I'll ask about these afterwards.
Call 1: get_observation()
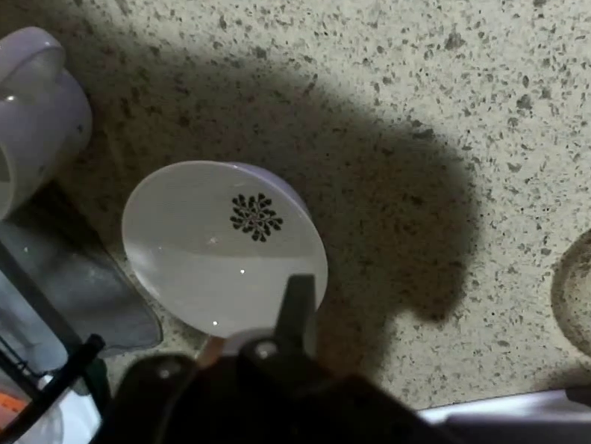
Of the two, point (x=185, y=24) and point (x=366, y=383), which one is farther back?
Point (x=185, y=24)
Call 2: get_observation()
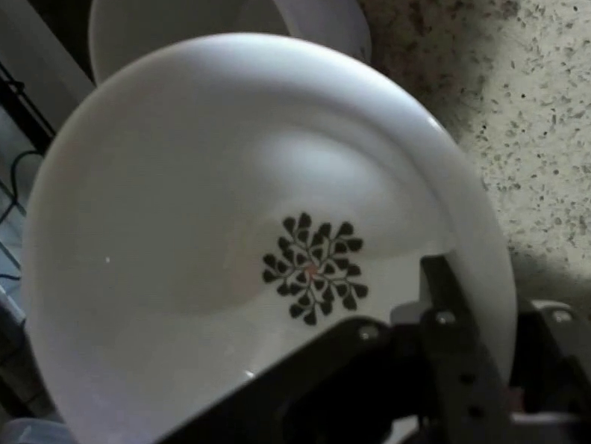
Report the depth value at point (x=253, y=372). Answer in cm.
20.8 cm
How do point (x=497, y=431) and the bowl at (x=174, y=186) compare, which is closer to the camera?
Point (x=497, y=431)
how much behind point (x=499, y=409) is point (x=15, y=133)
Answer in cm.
26.5 cm
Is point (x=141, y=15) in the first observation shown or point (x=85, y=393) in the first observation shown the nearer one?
Point (x=141, y=15) in the first observation shown
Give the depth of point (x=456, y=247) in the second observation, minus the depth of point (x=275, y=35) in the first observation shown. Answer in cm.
-21.6 cm
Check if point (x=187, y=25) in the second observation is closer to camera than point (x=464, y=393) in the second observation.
Nope
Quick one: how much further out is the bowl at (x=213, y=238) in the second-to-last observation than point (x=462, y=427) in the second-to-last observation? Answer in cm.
35.7 cm
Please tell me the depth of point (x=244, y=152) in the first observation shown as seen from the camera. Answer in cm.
40.7 cm
